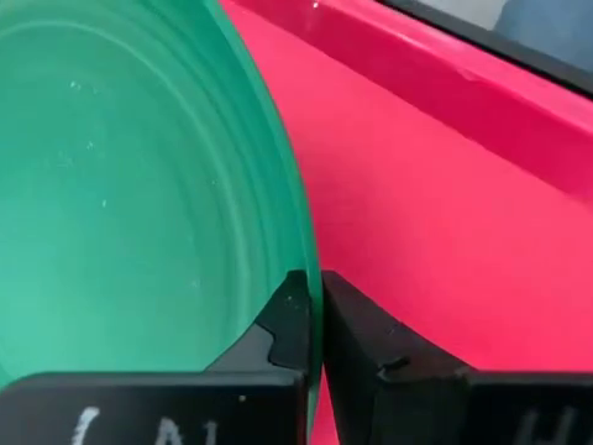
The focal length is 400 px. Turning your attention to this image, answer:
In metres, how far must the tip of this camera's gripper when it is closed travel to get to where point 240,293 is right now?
0.030

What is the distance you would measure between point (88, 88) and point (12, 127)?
0.036 metres

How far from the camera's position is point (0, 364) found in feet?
0.525

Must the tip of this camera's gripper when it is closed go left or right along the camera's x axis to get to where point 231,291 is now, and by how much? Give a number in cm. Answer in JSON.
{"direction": "left", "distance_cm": 2.6}

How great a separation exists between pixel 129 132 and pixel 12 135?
0.161 ft

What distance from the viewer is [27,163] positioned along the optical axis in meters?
0.142

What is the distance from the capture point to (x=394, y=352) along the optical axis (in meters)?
0.064

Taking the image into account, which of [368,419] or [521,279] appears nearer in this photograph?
[368,419]

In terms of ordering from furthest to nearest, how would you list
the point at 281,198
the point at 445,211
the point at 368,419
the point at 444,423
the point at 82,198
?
the point at 445,211 → the point at 82,198 → the point at 281,198 → the point at 368,419 → the point at 444,423

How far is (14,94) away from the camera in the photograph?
0.447 feet

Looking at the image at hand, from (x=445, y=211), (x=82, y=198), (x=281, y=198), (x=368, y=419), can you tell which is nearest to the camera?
(x=368, y=419)

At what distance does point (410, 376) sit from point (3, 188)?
0.523ft

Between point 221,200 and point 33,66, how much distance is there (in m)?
0.081

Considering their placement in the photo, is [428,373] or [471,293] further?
[471,293]

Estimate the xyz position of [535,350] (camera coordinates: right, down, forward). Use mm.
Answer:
(81, 43, 138)

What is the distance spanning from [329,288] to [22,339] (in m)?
0.138

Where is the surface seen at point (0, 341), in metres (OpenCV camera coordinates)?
(-0.123, 0.049, 0.158)

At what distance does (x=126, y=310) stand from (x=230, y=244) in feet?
0.164

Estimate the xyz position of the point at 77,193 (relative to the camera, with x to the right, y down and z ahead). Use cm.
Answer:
(-7.9, -1.0, 13.9)

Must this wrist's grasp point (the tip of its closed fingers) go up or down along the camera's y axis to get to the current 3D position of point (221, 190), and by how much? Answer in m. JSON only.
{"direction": "up", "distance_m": 0.030}

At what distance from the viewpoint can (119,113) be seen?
0.130 m

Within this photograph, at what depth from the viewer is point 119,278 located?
0.141 m

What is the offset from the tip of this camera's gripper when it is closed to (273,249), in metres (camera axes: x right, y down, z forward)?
(-0.012, -0.012, 0.011)

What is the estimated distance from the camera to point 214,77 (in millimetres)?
116

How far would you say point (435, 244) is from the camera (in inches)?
6.30

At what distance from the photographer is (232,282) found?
12.9 centimetres
